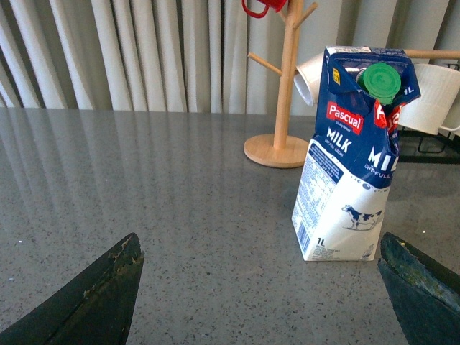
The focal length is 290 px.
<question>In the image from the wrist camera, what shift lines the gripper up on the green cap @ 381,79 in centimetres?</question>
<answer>right by 10.7 cm; up by 2.5 cm</answer>
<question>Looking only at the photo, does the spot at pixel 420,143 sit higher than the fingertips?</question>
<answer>yes</answer>
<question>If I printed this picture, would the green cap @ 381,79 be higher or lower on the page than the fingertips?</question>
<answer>higher</answer>
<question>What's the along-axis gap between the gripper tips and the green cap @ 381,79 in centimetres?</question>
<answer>14.9 cm</answer>
